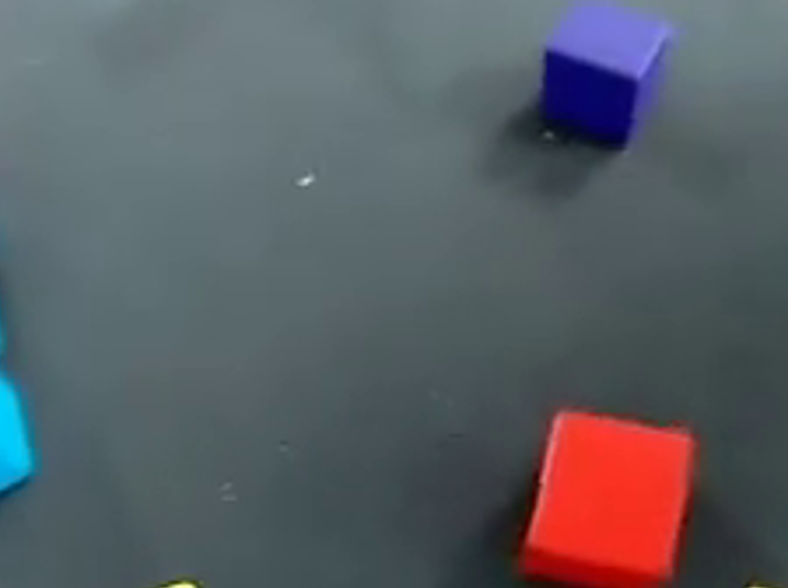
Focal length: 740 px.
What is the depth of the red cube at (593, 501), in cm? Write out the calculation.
Actual span: about 3.0 cm
Endpoints: (541, 492), (682, 518)
Span in pixels = sqrt((682 - 541)^2 + (518 - 492)^2) = 143 px
Distance = focal length * actual span / span in pixels = 740 * 3.0 / 143 = 15.5 cm
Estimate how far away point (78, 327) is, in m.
0.204
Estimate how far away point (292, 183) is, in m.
0.224
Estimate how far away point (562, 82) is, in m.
0.214
